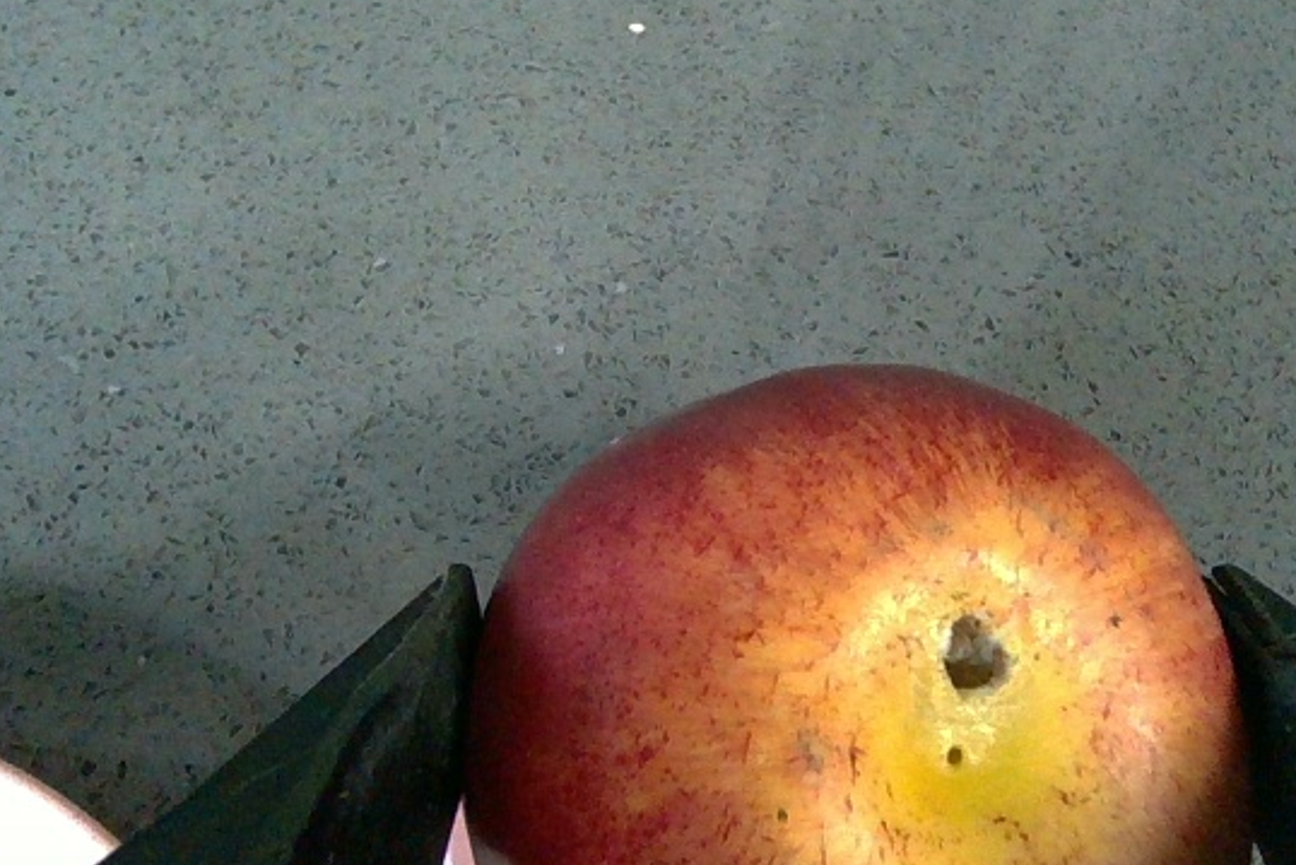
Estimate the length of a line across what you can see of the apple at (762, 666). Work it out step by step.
Physical span: about 6.7 cm
Endpoints: (478, 666), (1232, 666)
Span in pixels = 1232 - 478 = 754 px
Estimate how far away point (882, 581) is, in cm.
7.6
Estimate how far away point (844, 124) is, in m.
0.272
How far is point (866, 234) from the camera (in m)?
0.253
